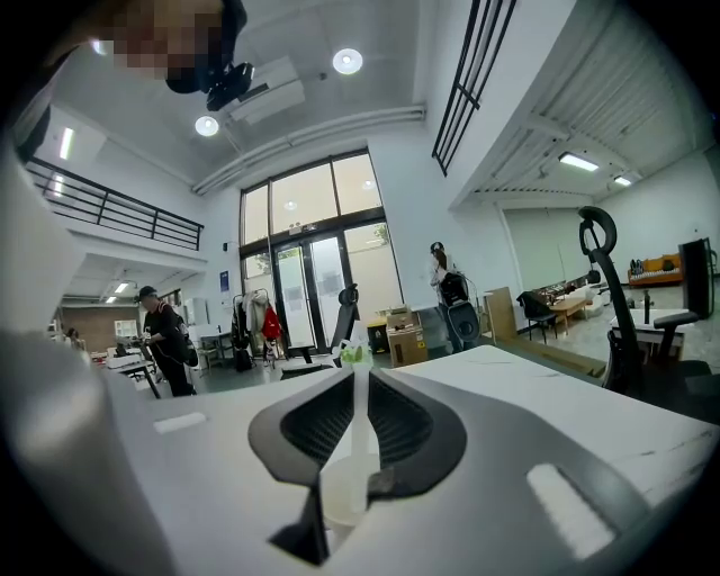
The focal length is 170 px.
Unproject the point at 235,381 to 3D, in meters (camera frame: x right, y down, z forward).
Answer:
(-2.096, 1.584, 2.203)

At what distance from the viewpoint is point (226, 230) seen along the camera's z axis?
11.032ft

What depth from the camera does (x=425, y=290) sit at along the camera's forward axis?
109.83 inches

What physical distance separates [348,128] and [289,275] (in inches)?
134.75

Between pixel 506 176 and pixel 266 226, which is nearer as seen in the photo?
pixel 506 176

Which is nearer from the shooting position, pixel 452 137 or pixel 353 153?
pixel 452 137

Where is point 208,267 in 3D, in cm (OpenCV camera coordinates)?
(-382.8, -47.4, 336.4)

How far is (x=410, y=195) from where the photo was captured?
2.900m

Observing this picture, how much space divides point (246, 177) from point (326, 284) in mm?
3426

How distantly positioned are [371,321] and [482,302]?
1.929 metres

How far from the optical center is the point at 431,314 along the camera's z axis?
7.987 ft

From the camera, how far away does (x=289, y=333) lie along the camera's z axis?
3306 mm

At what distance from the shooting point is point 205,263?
338.0cm

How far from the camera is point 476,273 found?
2639 mm

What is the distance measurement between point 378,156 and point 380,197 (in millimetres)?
957

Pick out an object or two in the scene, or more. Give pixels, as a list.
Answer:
- white straw [356, 451]

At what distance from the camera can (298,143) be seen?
300.5cm
